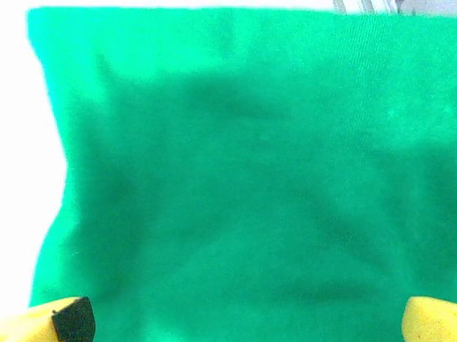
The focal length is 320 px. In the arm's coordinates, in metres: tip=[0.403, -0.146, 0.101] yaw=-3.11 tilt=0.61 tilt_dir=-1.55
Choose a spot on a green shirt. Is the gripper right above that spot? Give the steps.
Green shirt: pixel (254, 175)
Going straight down, the gripper lands at: (246, 291)
Offset right in the image ≈ 0.003 m
Offset up in the image ≈ 0.050 m
Image right, in the arm's axes = (cos(yaw), sin(yaw)) = (cos(-3.11), sin(-3.11)) = (-1.000, -0.032)
Image up, in the arm's axes = (-sin(yaw), cos(yaw)) = (0.032, -1.000)
Move = offset right × image right + offset up × image up = 0.003 × (-1.000, -0.032) + 0.050 × (0.032, -1.000) = (-0.001, -0.050) m
Target = tip + move = (0.403, -0.146) + (-0.001, -0.050) = (0.402, -0.196) m
Length of the move = √((-0.001)² + (-0.050)²) = 0.050 m
Lined up (within 0.02 m)? 0.050 ≥ 0.02, so no
